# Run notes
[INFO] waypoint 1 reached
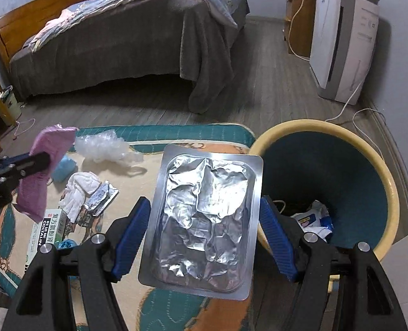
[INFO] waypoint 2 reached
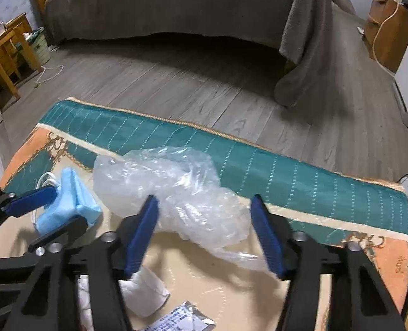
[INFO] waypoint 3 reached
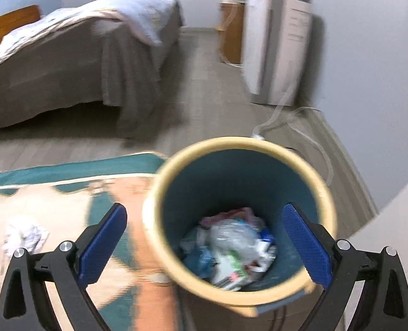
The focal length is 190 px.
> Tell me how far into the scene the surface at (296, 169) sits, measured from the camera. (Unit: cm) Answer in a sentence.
The surface at (296, 169) sits about 29.0 centimetres away.
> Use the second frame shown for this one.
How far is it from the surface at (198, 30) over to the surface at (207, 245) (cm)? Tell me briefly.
Roughly 63.5 centimetres.
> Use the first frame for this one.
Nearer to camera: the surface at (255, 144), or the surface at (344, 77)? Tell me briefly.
Going with the surface at (255, 144).
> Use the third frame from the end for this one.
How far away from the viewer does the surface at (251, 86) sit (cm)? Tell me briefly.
88.0 centimetres, roughly.
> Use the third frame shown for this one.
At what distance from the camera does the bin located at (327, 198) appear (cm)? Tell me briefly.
Maybe 24.0 centimetres.
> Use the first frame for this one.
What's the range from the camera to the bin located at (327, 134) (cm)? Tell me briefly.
29.0 centimetres.
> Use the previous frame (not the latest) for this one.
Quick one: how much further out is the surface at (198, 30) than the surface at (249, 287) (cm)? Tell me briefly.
Approximately 40.7 centimetres.
